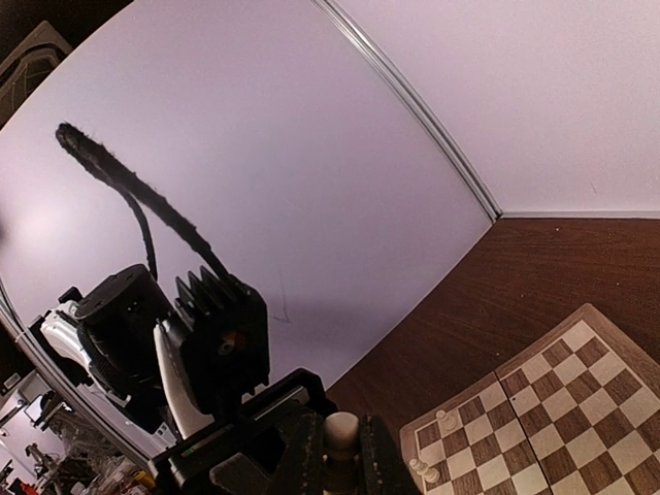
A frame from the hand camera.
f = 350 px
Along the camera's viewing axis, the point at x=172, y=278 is 634 millimetres out.
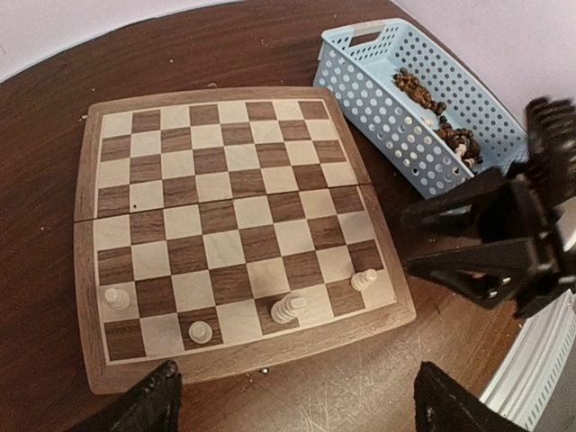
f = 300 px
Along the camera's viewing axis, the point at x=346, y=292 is 253 millimetres out.
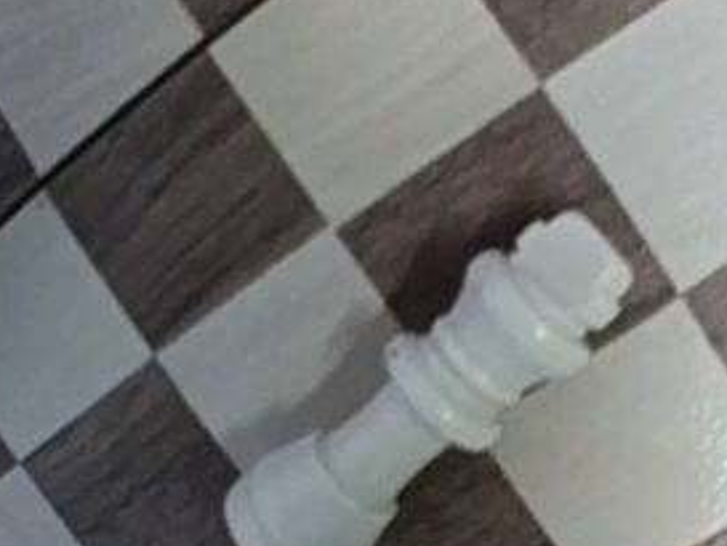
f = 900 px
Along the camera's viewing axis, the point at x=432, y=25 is 104 millimetres out.
